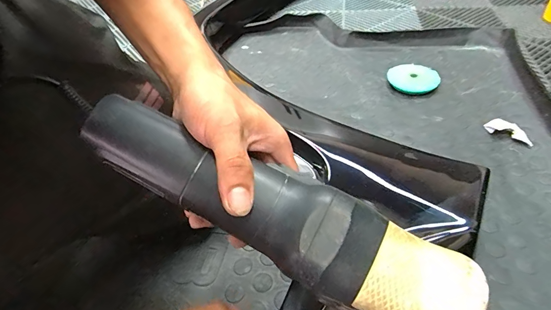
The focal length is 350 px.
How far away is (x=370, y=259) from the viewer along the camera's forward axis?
21.3 cm

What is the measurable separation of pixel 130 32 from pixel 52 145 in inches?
6.43

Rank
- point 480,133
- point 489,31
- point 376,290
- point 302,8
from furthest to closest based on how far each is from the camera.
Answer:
point 302,8 → point 489,31 → point 480,133 → point 376,290

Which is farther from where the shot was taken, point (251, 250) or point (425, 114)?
point (425, 114)

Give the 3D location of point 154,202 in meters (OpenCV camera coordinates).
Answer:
(-0.170, 0.067, 0.488)

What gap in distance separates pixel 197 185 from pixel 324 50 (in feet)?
2.180

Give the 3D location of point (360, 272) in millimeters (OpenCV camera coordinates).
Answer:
(52, 72, 211)

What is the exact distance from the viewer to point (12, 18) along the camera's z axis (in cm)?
35.4

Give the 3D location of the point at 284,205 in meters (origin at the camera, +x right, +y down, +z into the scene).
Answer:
(0.006, 0.034, 0.232)

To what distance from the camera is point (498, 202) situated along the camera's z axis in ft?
1.562

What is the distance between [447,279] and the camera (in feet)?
0.681

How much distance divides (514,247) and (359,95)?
368mm

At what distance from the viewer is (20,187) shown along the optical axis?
34.9 centimetres

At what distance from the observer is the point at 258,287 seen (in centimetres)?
41.9

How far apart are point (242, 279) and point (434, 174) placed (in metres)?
0.273

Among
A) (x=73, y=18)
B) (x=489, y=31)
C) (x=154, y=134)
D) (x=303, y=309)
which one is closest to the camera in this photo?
(x=154, y=134)

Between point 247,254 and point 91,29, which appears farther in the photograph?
point 247,254

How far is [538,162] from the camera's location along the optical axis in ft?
1.691

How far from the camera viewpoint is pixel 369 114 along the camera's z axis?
0.638 metres

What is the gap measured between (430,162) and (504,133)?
0.216 metres

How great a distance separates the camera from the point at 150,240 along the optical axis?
0.465m

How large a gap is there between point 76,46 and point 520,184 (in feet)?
1.975

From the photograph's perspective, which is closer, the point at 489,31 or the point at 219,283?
the point at 219,283
